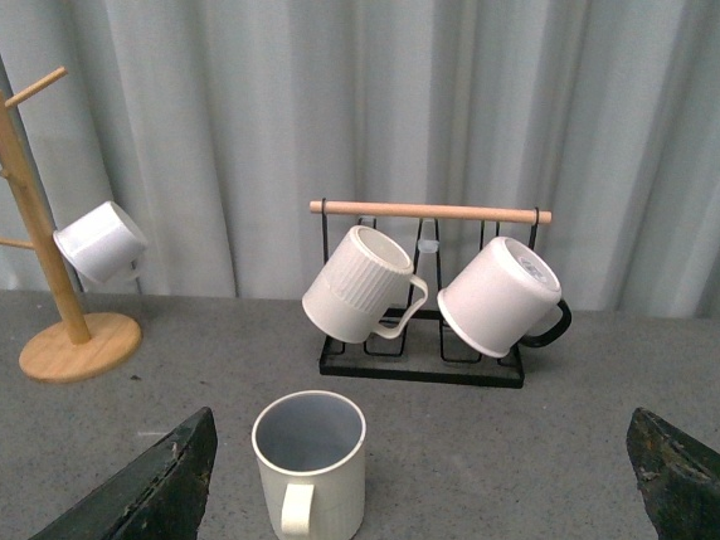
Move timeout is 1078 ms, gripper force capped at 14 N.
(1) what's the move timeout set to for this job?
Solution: The move timeout is 1078 ms.
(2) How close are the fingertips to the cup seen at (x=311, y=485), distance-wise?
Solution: approx. 25.5 cm
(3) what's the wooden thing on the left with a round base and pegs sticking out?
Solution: a mug tree
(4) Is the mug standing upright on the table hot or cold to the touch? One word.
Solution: Unknown
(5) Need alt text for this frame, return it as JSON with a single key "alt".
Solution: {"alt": "Light-coloured mugs on a grey tabletop, on a wooden stand and a black rack, in front of a grey curtain"}
